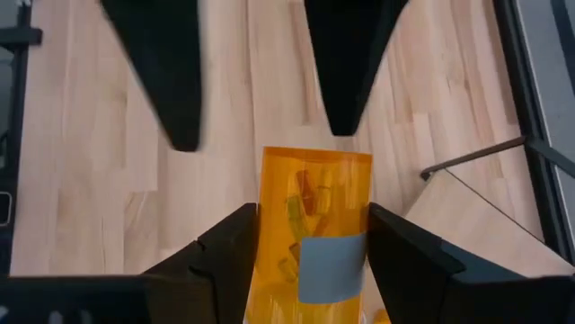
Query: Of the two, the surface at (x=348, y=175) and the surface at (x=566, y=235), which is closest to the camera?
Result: the surface at (x=348, y=175)
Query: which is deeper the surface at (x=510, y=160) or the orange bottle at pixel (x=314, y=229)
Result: the surface at (x=510, y=160)
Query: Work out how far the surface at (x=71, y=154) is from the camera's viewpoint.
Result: 40.8 centimetres
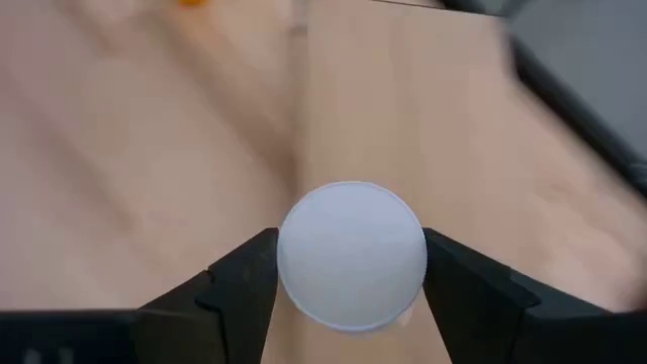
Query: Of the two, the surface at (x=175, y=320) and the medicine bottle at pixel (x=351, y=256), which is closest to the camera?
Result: the surface at (x=175, y=320)
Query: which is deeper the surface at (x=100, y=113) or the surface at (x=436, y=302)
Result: the surface at (x=100, y=113)
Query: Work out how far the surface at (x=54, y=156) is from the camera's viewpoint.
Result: 26.8 centimetres
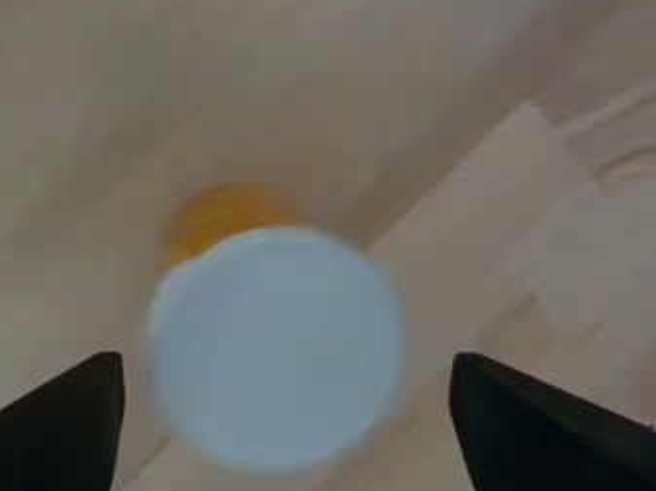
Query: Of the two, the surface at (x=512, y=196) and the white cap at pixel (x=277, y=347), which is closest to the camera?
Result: the white cap at pixel (x=277, y=347)
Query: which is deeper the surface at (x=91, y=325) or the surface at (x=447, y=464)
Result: the surface at (x=447, y=464)
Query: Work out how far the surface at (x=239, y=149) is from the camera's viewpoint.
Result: 16.5 centimetres
